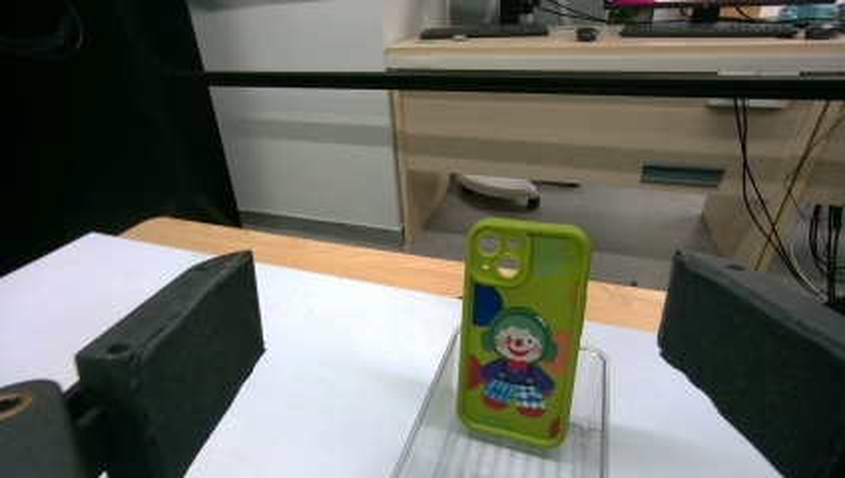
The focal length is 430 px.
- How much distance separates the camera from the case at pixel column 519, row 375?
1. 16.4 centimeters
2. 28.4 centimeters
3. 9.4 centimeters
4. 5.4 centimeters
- 2. 28.4 centimeters
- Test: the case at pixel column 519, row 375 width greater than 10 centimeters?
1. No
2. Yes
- 1. No
